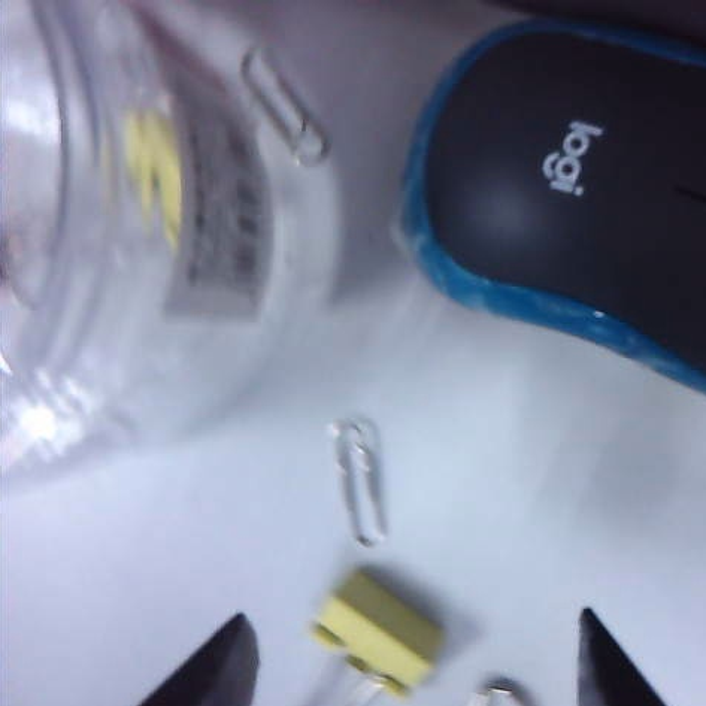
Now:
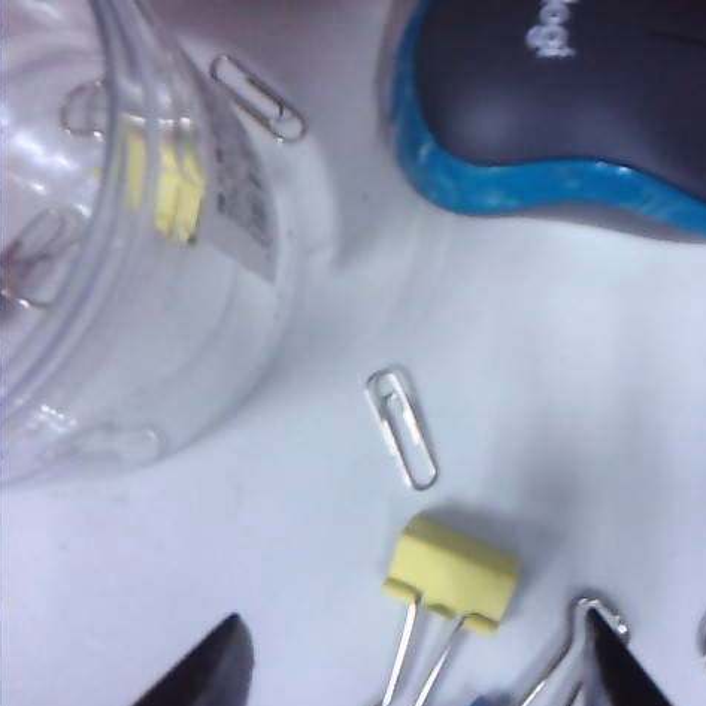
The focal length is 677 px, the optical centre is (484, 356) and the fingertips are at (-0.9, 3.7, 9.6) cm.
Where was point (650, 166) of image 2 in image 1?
[640, 323]
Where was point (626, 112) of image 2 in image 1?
[626, 267]
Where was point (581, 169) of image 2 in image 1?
[570, 307]
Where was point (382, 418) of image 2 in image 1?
[342, 467]
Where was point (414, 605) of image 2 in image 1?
[333, 653]
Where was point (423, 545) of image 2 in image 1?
[354, 600]
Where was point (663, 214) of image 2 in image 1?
[649, 363]
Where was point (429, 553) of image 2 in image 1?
[358, 609]
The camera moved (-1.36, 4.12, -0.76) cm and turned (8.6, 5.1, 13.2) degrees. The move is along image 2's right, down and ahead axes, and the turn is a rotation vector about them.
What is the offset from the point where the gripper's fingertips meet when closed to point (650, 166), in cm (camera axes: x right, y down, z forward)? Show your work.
In image 1: (640, 323)
Lens distortion: small
Corrected for the turn = (640, 323) rotated by (-8.6, -5.1, -13.2) degrees = (578, 396)
Parallax in y = 396 − 166 = 230 px
Pixels from centre = 396 − 356 = 40 px
Depth = (focal length × move down − pixels from centre × move ahead) / parallax = (677 × 4.12 − 40 × (-0.76)) / 230 = (2789.24 − (-30.4)) / 230 = 2819.64 / 230 = 12.3 cm
Right of the camera = (x − centre x) × depth / focal length = (650 − 484) × 12.3 / 677 = 3.0 cm
Down from the camera = (y − centre y) × depth / focal length = (166 − 356) × 12.3 / 677 = -3.5 cm
From the fingertips = (right, down, depth) − fingertips = (3.0, -3.5, 12.3) − (-0.9, 3.7, 9.6) = (3.9, -7.2, 2.7) cm
Between the fingers? no
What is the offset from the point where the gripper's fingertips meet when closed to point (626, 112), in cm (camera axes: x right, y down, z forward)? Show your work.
In image 1: (626, 267)
Lens distortion: small
Corrected for the turn = (626, 267) rotated by (-8.6, -5.1, -13.2) degrees = (551, 346)
Parallax in y = 346 − 112 = 234 px
Pixels from centre = 346 − 356 = -10 px
Depth = (focal length × move down − pixels from centre × move ahead) / parallax = (677 × 4.12 − (-10) × (-0.76)) / 234 = (2789.24 − 7.6) / 234 = 2781.64 / 234 = 11.9 cm
Right of the camera = (x − centre x) × depth / focal length = (626 − 484) × 11.9 / 677 = 2.5 cm
Down from the camera = (y − centre y) × depth / focal length = (112 − 356) × 11.9 / 677 = -4.3 cm
From the fingertips = (right, down, depth) − fingertips = (2.5, -4.3, 11.9) − (-0.9, 3.7, 9.6) = (3.4, -8.0, 2.3) cm
Between the fingers? no
